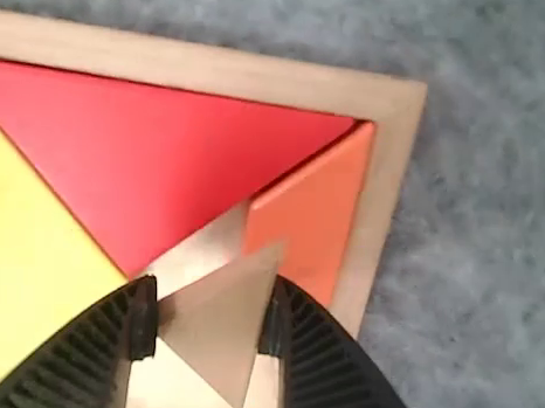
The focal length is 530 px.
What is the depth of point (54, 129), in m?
0.129
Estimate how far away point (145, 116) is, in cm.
12.8
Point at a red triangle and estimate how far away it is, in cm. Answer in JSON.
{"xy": [145, 152], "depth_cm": 13.0}
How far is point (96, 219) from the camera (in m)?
0.137
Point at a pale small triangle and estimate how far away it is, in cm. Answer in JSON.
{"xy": [215, 345], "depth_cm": 11.7}
